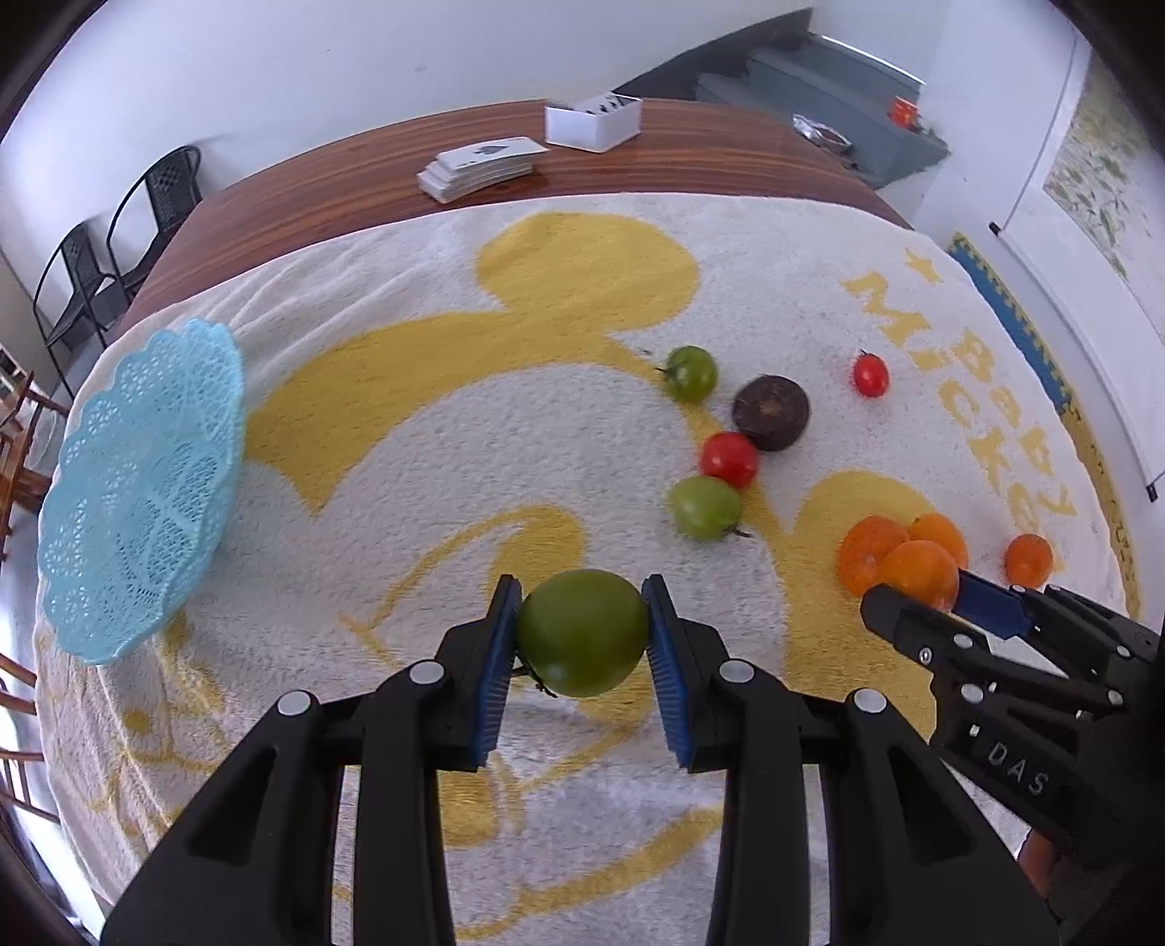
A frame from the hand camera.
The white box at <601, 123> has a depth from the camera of 35.6 centimeters.
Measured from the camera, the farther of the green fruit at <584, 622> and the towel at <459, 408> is the towel.
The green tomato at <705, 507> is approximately 3.0 centimeters in width.
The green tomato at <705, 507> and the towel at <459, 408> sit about 13.3 centimeters from each other.
